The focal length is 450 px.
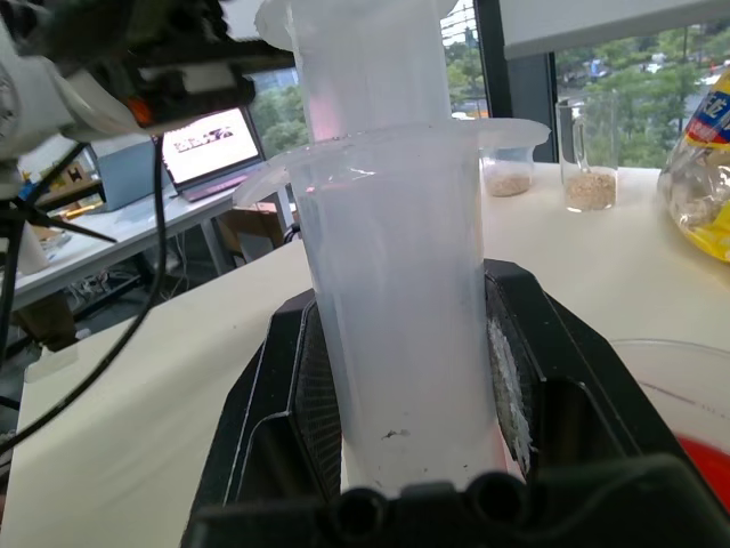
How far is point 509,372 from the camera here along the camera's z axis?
0.07m

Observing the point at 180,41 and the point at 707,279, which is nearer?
the point at 180,41

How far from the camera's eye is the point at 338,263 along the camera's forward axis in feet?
0.25

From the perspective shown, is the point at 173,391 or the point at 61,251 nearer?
the point at 173,391

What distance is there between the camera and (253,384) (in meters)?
0.07

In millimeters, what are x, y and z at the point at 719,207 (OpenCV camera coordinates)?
(271, -50, 334)

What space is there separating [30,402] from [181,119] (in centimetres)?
41.0

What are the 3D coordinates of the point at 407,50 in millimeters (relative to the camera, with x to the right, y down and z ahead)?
(8, -37, 74)

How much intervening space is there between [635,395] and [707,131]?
394 mm

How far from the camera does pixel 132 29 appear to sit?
129mm

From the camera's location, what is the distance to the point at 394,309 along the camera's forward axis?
7.7 cm

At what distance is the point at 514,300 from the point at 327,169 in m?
0.04

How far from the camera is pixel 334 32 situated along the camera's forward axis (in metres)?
0.07

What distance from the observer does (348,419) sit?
0.279 ft

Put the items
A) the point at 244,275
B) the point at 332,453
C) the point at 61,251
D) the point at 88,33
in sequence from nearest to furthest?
the point at 332,453 < the point at 88,33 < the point at 244,275 < the point at 61,251

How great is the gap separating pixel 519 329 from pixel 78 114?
21.9 cm

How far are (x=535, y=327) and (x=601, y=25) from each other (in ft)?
2.44

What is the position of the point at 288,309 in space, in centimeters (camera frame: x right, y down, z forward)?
(-1.3, 0.7, 8.1)

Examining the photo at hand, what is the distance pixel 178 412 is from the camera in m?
0.35

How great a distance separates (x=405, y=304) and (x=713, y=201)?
373 mm

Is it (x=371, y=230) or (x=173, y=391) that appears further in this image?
(x=173, y=391)

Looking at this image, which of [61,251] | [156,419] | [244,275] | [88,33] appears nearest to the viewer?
[88,33]

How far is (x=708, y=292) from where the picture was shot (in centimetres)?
35.7
